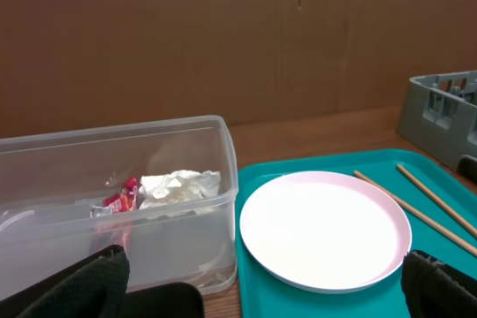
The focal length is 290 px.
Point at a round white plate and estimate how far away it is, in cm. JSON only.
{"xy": [325, 229], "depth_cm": 33.5}
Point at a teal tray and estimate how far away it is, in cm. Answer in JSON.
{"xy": [270, 299], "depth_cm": 26.5}
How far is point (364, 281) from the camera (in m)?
0.272
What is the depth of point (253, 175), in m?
0.434
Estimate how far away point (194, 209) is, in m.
0.229
